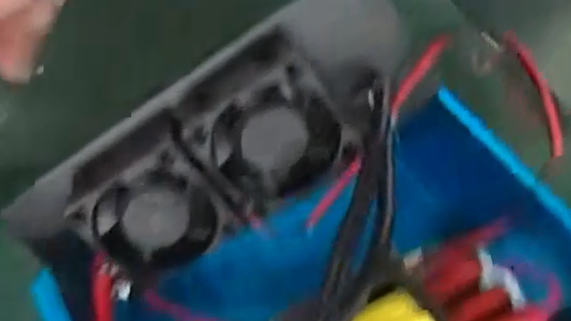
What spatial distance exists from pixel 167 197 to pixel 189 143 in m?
0.019

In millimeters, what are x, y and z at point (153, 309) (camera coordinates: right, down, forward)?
(-42, 48, 200)

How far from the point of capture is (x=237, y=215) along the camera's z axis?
18.9 centimetres

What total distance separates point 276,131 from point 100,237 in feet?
0.203

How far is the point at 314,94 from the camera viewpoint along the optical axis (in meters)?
0.173

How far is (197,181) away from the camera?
0.179 m

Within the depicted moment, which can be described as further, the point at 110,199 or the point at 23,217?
the point at 23,217

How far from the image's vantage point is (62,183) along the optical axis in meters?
0.195

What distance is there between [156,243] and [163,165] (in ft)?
0.095

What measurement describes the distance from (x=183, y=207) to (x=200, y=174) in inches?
0.49

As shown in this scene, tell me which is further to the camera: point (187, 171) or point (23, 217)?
point (23, 217)

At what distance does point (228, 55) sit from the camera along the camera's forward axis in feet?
0.604

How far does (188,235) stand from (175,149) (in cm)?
3.1

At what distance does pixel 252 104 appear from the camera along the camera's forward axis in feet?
0.566

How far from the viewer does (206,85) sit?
0.182 m

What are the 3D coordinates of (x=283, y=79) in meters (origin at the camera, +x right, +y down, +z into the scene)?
(-0.001, -0.022, 0.169)

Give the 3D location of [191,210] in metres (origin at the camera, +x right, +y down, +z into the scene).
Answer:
(-0.028, 0.015, 0.184)

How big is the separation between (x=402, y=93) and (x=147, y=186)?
0.083 metres

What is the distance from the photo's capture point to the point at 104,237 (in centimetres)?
18.5

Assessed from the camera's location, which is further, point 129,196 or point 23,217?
point 23,217

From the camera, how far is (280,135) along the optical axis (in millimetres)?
179
